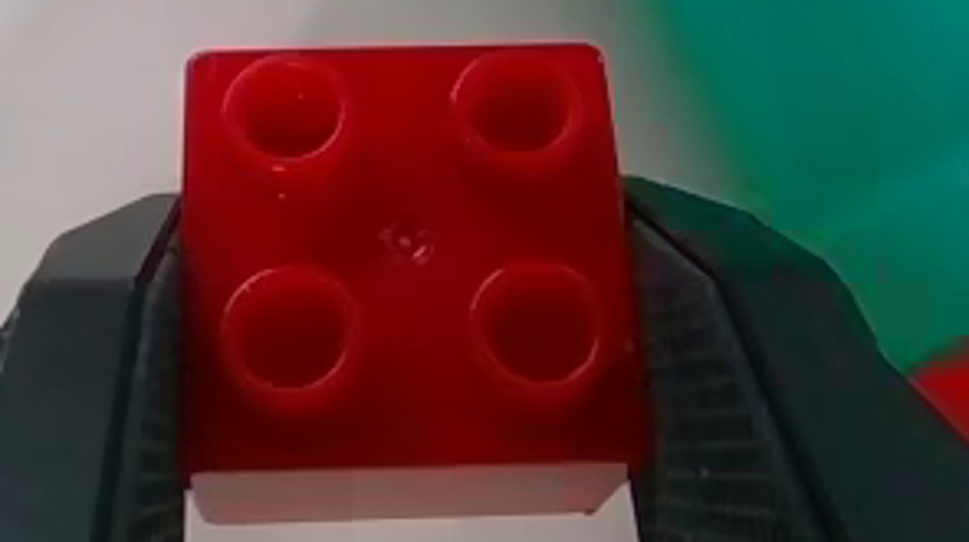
Prompt: Can I get the width of the red block at (405, 225) (centimeters)? A rough figure will do. Reply in plain English.
Response: The red block at (405, 225) has a width of 3 cm.

